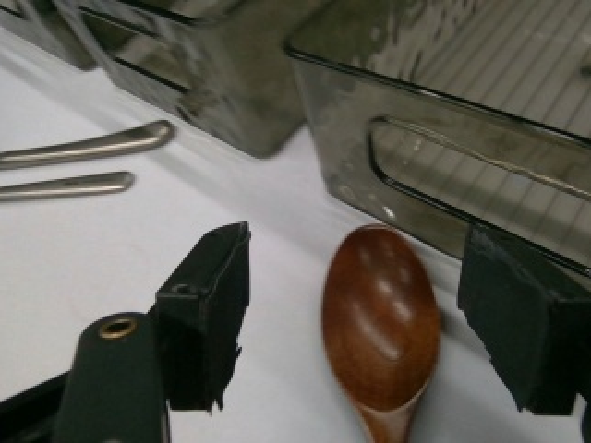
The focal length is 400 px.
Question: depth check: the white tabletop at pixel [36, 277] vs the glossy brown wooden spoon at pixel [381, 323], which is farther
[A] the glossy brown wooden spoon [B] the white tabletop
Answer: [B] the white tabletop

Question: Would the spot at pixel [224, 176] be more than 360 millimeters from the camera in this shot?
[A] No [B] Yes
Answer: [A] No

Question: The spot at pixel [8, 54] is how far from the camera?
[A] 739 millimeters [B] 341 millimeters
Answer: [B] 341 millimeters

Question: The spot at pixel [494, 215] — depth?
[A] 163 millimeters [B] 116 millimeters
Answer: [A] 163 millimeters

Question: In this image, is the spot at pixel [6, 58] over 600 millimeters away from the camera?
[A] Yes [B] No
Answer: [B] No

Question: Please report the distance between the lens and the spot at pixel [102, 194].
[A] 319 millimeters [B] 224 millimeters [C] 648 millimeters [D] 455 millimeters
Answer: [B] 224 millimeters

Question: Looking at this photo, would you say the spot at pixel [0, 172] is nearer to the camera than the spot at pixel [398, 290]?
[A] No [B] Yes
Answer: [A] No

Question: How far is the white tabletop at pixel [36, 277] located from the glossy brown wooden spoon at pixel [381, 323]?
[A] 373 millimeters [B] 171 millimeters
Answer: [B] 171 millimeters

